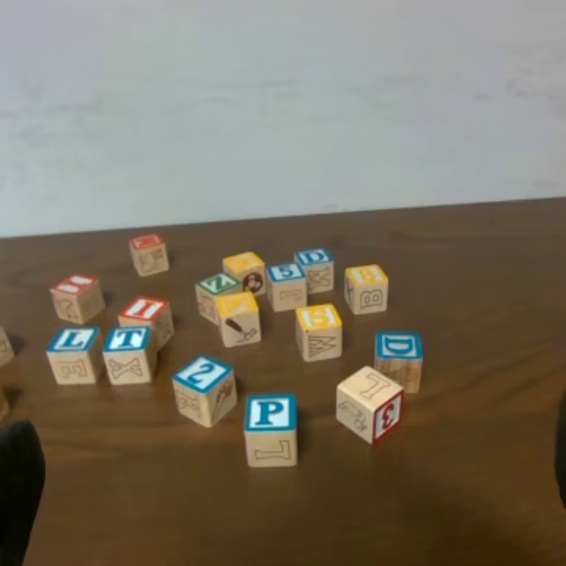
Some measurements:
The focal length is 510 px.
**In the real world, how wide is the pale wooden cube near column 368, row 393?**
A gripper closing on the pale wooden cube near column 368, row 393 needs an opening of about 4.2 cm.

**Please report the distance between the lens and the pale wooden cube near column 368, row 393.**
Measured from the camera, the pale wooden cube near column 368, row 393 is 31.0 cm away.

